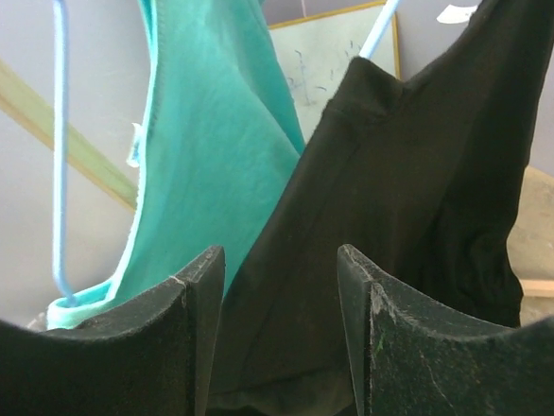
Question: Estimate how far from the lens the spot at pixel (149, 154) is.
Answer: 0.226 metres

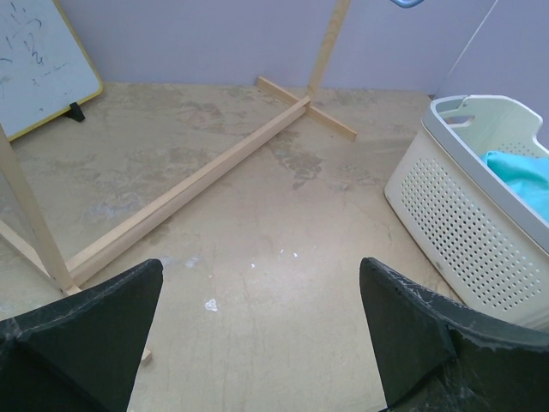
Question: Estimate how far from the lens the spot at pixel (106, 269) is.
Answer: 0.430 metres

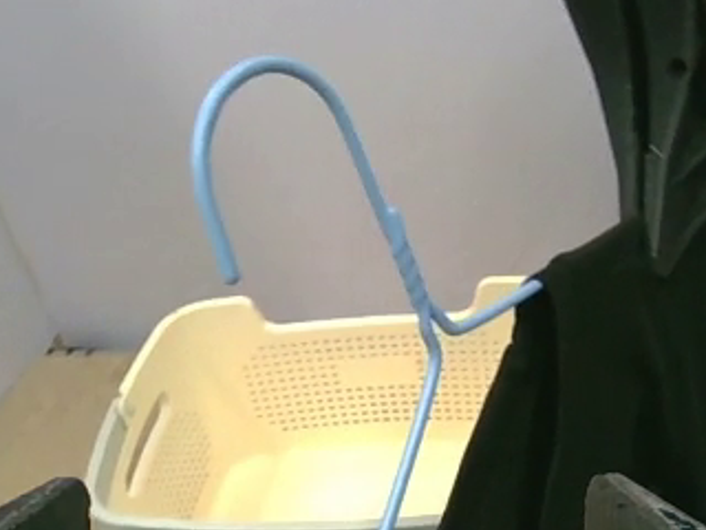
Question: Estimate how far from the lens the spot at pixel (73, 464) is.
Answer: 0.920 metres

